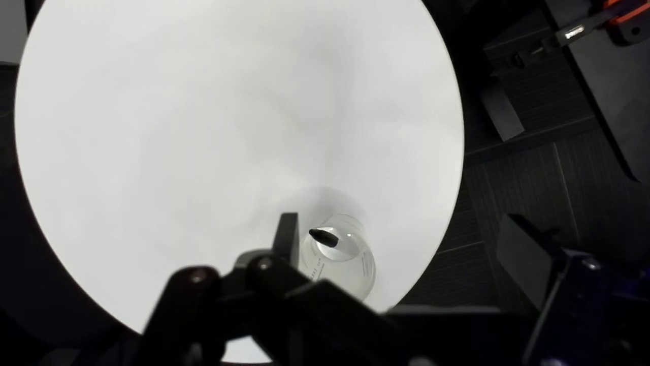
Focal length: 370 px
1. Which is nearer to the camera, would you say: the spot at column 540, row 43 or the spot at column 203, row 229? Return JSON.
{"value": "spot at column 540, row 43"}
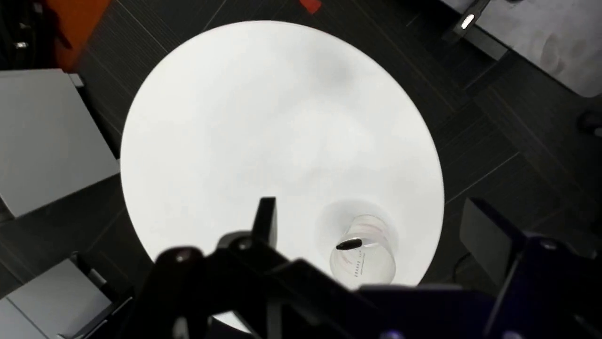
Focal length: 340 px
2. Which is nearer to the camera, would you say: the spot at column 209, row 51 or the spot at column 115, row 206? Return JSON.
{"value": "spot at column 209, row 51"}
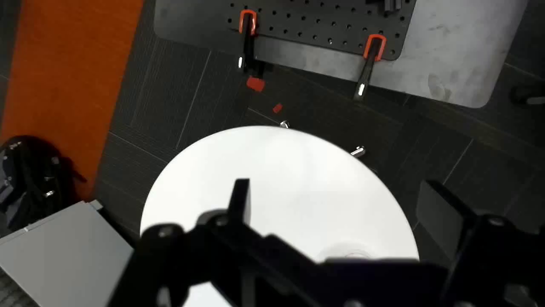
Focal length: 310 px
3. Which is nearer to the camera, would you say: the spot at column 150, row 60 or the spot at column 316, row 19? Return JSON.
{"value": "spot at column 316, row 19"}
